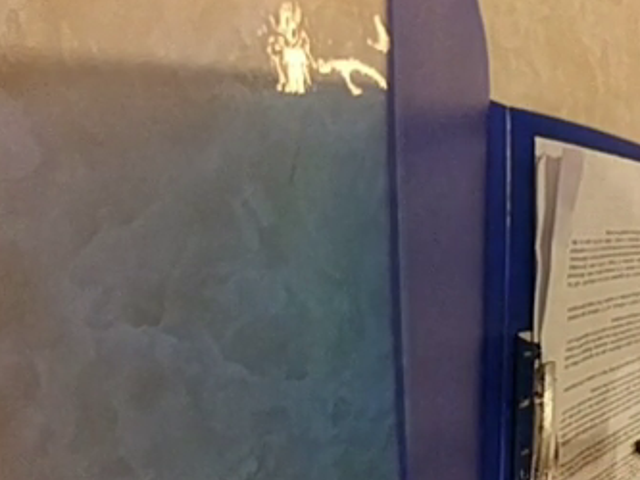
Q1. I want to know how far point (477,432) is from the camera. Use millimetres.
A1. 270

Q2. Point (98,135) nearer to the lens than point (312,248)? Write 1 for yes and 0 for no.
A2. 1

Q3. dist point (22,62) to point (98,135), in millimetres?
A3. 29

